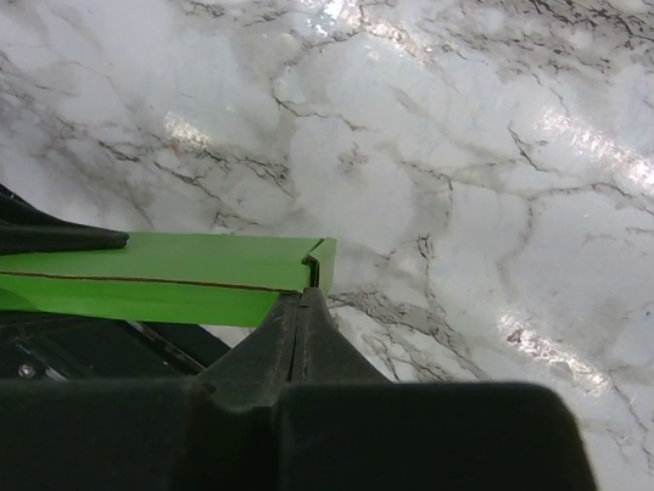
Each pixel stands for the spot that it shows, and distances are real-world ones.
How far from the point at (610, 461) is the point at (73, 272)?
Answer:
Just about 283 millimetres.
depth of the point at (648, 72)
Answer:
I'd say 218 millimetres.
What's the distance to the point at (45, 109) from the camera position?
Answer:
It's 299 millimetres away.
Between the point at (610, 461) and the point at (73, 272), what's closest to the camera?
Answer:
It's the point at (73, 272).
Looking at this photo, what's the depth of the point at (7, 350)?
Answer:
The point at (7, 350) sits about 347 millimetres away.
The point at (45, 109) and the point at (648, 72): distance?
Answer:
Roughly 338 millimetres in a straight line.
What depth would a depth sensor at the camera report for the point at (269, 79)?
Answer:
It's roughly 261 millimetres from the lens.
Kindly provide the distance between the point at (7, 350) and the point at (269, 79).
Answer:
Straight line: 278 millimetres.
